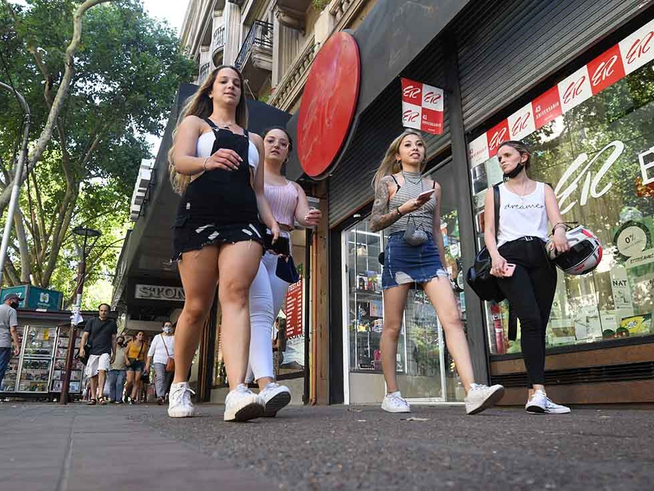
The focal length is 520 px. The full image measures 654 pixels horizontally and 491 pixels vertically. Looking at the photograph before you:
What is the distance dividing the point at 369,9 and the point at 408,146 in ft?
17.5

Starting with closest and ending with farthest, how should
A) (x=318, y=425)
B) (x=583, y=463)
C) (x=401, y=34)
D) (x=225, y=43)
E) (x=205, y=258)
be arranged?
1. (x=583, y=463)
2. (x=318, y=425)
3. (x=205, y=258)
4. (x=401, y=34)
5. (x=225, y=43)

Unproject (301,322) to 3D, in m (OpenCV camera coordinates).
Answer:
(-0.45, 1.35, 9.12)

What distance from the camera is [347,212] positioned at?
8112mm

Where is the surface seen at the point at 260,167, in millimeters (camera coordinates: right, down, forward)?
(-416, -481, 3227)

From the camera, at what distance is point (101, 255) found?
82.5ft

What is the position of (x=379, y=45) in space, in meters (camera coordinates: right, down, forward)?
(0.58, -2.21, 5.80)

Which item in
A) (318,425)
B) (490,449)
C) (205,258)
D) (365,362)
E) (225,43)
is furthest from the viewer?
(225,43)

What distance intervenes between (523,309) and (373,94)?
10.9 feet

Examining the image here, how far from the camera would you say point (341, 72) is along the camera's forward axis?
6515 millimetres

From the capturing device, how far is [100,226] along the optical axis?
79.5 feet

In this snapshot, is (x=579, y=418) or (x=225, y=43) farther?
(x=225, y=43)

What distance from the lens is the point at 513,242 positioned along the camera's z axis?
3.47 meters

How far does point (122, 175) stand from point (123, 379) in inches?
318

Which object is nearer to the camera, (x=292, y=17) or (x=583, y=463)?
(x=583, y=463)

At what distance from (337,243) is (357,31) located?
3.46 m

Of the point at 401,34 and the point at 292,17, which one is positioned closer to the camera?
the point at 401,34

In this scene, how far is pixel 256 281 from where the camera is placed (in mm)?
3195

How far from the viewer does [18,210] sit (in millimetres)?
15497

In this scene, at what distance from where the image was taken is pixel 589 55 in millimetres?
4392

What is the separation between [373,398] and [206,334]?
8074 mm

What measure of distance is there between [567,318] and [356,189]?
13.1ft

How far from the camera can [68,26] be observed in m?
15.0
